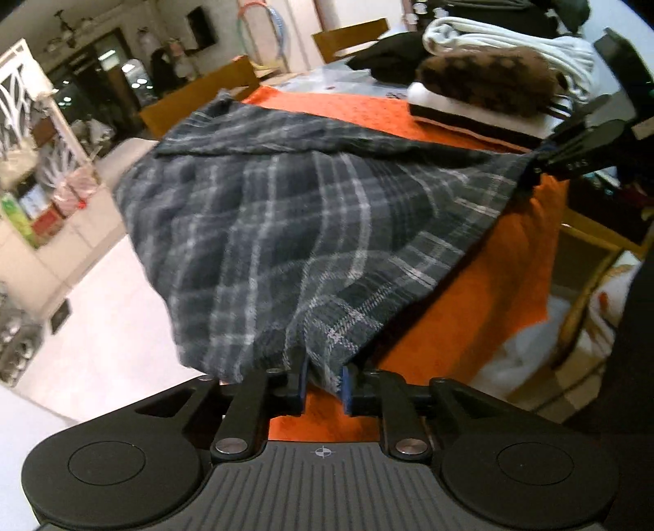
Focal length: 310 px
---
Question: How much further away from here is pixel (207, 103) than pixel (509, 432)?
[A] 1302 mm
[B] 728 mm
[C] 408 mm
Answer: [B]

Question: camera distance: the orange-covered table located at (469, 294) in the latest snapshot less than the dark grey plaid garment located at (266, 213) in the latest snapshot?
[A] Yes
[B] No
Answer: [A]

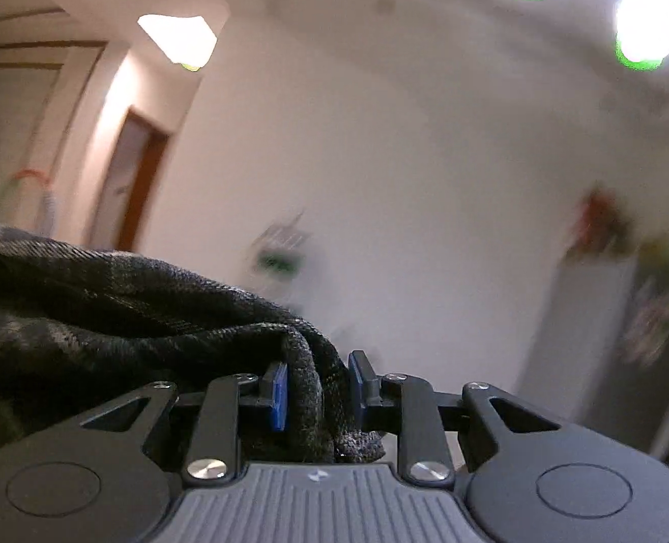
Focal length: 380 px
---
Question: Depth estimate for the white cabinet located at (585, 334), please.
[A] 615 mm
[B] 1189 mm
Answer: [B]

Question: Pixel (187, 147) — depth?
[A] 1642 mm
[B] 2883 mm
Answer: [A]

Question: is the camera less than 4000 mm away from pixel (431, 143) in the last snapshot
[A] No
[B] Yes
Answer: [B]

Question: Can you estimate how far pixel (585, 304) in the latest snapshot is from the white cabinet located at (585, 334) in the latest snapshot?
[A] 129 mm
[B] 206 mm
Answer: [A]

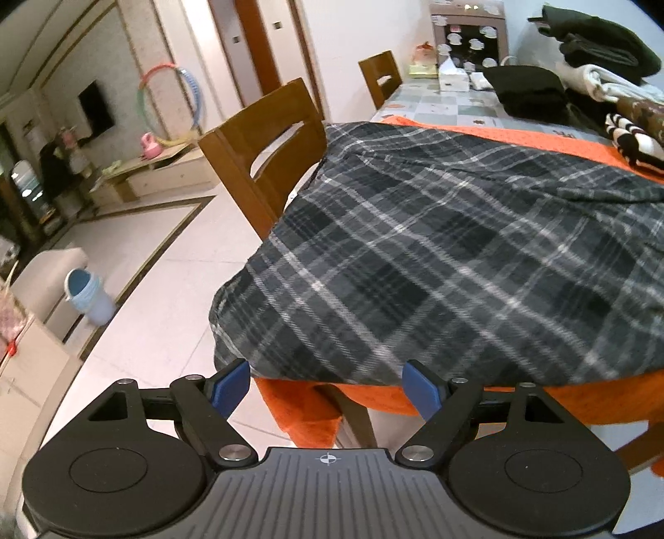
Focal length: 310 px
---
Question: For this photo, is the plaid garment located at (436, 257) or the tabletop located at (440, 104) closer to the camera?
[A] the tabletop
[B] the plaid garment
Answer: [B]

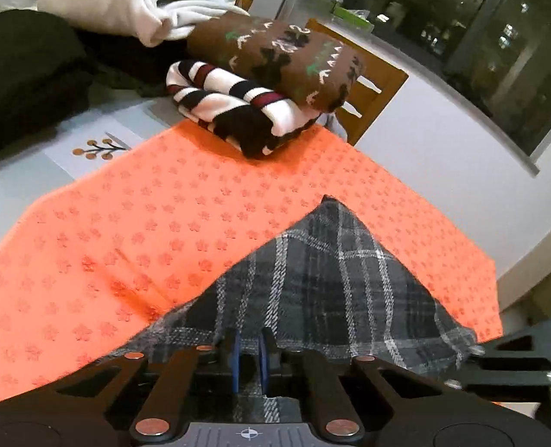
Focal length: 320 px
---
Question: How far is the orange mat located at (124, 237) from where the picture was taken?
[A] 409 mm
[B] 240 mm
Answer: [B]

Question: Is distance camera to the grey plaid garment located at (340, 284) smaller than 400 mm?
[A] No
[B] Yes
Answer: [B]

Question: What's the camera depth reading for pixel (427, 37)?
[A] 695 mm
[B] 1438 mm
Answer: [B]

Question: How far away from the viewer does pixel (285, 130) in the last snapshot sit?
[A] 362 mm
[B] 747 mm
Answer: [A]

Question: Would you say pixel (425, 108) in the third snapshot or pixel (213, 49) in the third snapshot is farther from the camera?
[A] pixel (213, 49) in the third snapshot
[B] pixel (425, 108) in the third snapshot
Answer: [A]

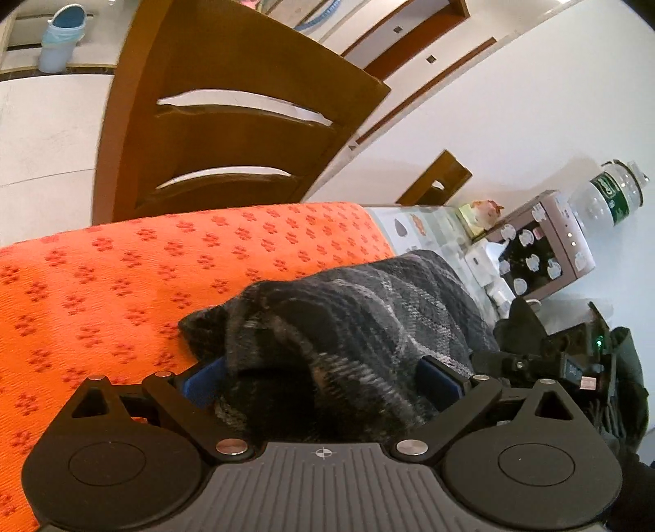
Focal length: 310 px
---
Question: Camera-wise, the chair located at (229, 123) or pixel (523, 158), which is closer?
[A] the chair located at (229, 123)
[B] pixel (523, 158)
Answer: [A]

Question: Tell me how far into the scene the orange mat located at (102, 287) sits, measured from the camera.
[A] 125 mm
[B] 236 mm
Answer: [A]

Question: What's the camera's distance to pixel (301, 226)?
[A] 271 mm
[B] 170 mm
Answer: [A]

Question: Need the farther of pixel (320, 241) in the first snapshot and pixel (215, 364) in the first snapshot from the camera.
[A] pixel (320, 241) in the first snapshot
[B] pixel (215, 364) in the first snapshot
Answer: [A]

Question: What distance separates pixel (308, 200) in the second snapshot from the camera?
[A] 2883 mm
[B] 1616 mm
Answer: [B]

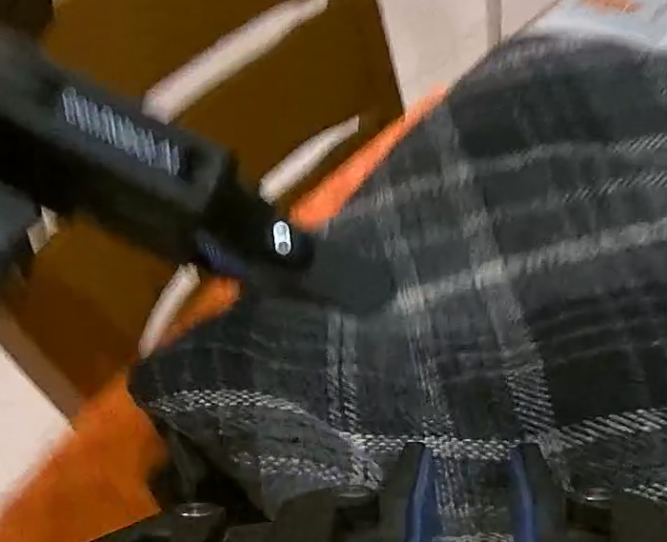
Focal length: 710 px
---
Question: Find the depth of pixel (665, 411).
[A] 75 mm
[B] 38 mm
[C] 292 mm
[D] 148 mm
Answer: [D]

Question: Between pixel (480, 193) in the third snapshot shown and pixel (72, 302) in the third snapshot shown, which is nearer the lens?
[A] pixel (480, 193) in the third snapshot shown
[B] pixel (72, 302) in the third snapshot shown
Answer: [A]

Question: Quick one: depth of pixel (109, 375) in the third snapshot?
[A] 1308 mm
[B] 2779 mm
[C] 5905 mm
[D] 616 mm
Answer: [A]

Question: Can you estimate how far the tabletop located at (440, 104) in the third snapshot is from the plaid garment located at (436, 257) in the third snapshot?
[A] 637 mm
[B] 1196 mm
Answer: [A]

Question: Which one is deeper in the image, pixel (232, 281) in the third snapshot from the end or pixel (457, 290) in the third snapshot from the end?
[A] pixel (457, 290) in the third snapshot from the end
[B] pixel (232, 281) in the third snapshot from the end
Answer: [A]

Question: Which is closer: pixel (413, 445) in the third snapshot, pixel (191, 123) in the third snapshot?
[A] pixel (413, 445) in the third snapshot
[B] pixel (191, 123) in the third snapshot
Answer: [A]

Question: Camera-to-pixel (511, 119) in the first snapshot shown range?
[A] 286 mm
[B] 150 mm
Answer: [A]

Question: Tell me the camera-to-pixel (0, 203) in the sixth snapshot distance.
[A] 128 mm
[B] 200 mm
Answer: [B]

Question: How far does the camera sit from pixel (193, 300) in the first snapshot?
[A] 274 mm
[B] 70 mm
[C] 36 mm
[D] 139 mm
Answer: [A]

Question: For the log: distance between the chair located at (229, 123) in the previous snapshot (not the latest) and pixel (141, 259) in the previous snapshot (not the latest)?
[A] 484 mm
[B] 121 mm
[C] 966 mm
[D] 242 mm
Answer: [D]

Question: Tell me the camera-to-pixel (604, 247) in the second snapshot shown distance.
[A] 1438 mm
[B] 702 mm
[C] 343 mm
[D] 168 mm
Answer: [A]

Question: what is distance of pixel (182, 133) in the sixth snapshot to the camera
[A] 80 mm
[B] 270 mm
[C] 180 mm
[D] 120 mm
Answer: [C]

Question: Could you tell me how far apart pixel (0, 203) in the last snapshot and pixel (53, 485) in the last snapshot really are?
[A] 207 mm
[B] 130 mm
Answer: [B]

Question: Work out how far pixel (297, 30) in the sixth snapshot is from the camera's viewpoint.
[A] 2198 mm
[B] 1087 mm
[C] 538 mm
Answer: [C]

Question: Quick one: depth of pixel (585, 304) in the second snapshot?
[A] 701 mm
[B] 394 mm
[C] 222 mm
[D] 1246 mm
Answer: [D]

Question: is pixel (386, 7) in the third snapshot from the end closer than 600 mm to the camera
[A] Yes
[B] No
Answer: [B]

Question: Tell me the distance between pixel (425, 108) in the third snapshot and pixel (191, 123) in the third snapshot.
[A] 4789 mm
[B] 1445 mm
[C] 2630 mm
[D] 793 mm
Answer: [C]

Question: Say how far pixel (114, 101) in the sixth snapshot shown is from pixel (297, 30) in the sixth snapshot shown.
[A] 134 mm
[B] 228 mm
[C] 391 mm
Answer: [C]

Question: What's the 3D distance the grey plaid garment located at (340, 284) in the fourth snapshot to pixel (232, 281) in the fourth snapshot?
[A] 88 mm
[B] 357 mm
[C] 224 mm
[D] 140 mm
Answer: [A]

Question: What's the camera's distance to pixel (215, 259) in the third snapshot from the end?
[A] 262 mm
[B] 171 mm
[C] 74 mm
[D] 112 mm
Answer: [A]

